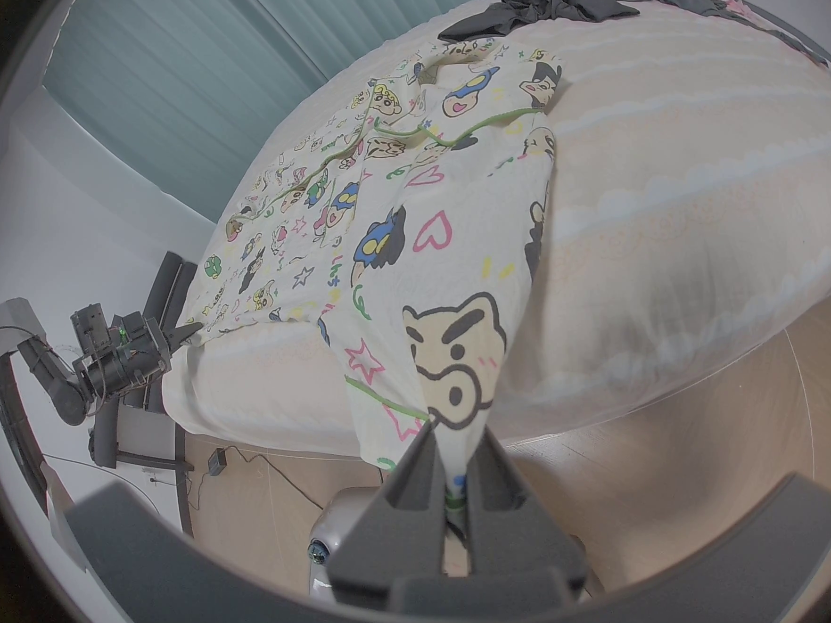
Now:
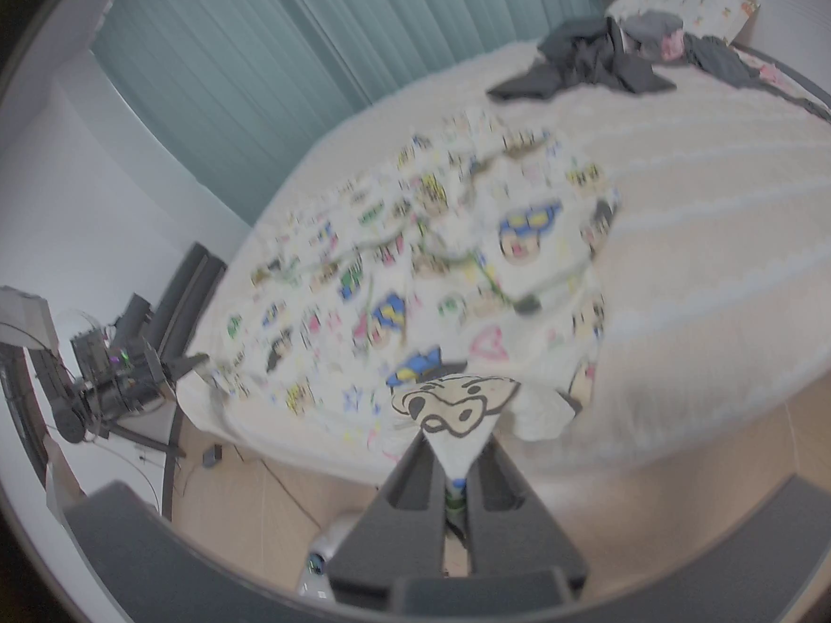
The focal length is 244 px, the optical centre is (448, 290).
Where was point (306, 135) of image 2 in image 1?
[266, 120]
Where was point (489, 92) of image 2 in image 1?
[442, 35]
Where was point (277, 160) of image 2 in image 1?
[240, 150]
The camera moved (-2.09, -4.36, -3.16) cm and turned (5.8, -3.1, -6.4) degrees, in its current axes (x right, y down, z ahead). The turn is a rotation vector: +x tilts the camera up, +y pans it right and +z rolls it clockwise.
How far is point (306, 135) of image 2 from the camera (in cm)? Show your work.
Match in image 1: (266, 120)
Lens distortion: too large to triangulate
Estimated depth: about 139.5 cm
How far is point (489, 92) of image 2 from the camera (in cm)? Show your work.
Match in image 1: (442, 35)
Lens distortion: too large to triangulate
Estimated depth: about 38.8 cm
